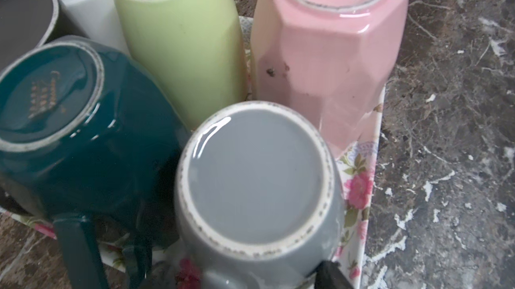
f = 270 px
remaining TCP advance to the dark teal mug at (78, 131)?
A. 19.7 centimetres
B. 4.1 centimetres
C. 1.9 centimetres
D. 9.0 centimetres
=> C
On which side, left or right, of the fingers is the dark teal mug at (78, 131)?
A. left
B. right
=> A
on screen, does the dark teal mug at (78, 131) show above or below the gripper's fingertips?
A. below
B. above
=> B
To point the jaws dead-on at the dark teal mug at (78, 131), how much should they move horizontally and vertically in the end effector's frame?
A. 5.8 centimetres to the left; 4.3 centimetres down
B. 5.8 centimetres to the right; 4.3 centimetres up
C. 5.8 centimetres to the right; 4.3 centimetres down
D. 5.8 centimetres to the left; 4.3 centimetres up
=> D
